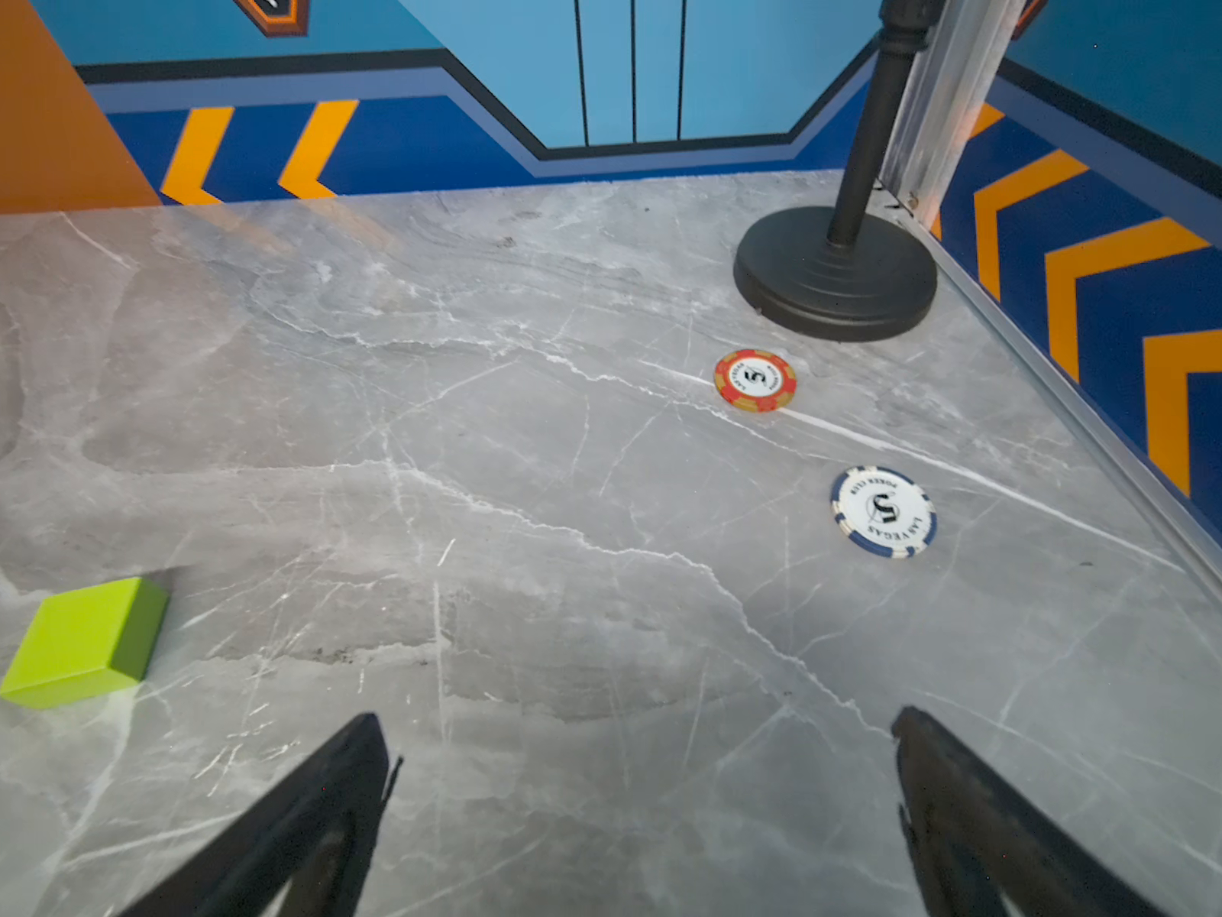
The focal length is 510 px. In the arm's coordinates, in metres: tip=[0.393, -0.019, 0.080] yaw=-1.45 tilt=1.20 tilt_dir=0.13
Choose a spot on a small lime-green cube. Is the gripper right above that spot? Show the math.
Small lime-green cube: at (85, 651)
Where the gripper would land: (645, 814)
Offset right in the image ~ -0.178 m
Offset up in the image ~ 0.036 m
Image right, in the arm's axes = (cos(yaw), sin(yaw)) = (cos(-1.45), sin(-1.45)) = (0.121, -0.993)
Image up, in the arm's axes = (-sin(yaw), cos(yaw)) = (0.993, 0.121)
Move = offset right * image right + offset up * image up = -0.178 * (0.121, -0.993) + 0.036 * (0.993, 0.121) = (0.014, 0.181) m
Target = tip + move = (0.393, -0.019) + (0.014, 0.181) = (0.407, 0.162) m
Distance to move = sqrt(0.014**2 + 0.181**2) = 0.182 m
Lined up (within 0.02 m)? 0.182 >= 0.02, so no
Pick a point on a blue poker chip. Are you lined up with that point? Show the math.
Blue poker chip: at (884, 510)
Where the gripper would land: (645, 814)
Offset right in the image ~ 0.095 m
Offset up in the image ~ 0.097 m
Image right, in the arm's axes = (cos(yaw), sin(yaw)) = (cos(-1.45), sin(-1.45)) = (0.121, -0.993)
Image up, in the arm's axes = (-sin(yaw), cos(yaw)) = (0.993, 0.121)
Move = offset right * image right + offset up * image up = 0.095 * (0.121, -0.993) + 0.097 * (0.993, 0.121) = (0.108, -0.083) m
Target = tip + move = (0.393, -0.019) + (0.108, -0.083) = (0.501, -0.102) m
Distance to move = sqrt(0.108**2 + (-0.083)**2) = 0.136 m
Lined up (within 0.02 m)? 0.136 >= 0.02, so no
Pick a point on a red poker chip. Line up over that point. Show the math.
Red poker chip: at (751, 374)
Where the gripper would land: (645, 814)
Offset right in the image ~ 0.051 m
Offset up in the image ~ 0.174 m
Image right, in the arm's axes = (cos(yaw), sin(yaw)) = (cos(-1.45), sin(-1.45)) = (0.121, -0.993)
Image up, in the arm's axes = (-sin(yaw), cos(yaw)) = (0.993, 0.121)
Move = offset right * image right + offset up * image up = 0.051 * (0.121, -0.993) + 0.174 * (0.993, 0.121) = (0.179, -0.030) m
Target = tip + move = (0.393, -0.019) + (0.179, -0.030) = (0.572, -0.049) m
Distance to move = sqrt(0.179**2 + (-0.030)**2) = 0.181 m
Lined up before the move (within 0.02 m)? 0.181 >= 0.02, so no
